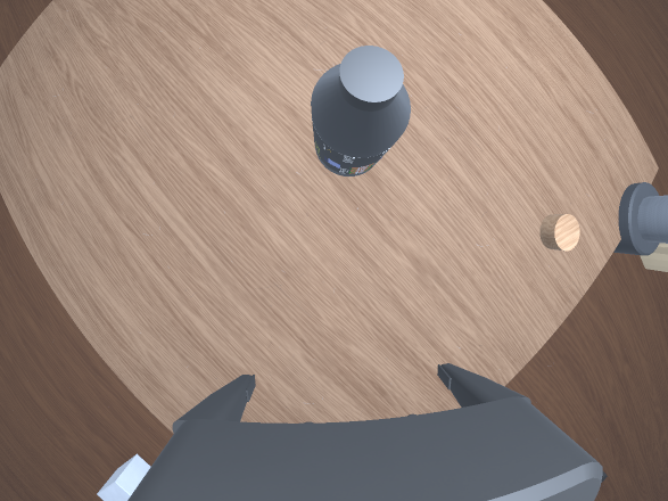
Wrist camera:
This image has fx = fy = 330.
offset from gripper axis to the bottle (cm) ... right: 0.7, up: 13.3
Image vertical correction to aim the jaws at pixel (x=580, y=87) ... up
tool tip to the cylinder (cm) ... 24.6
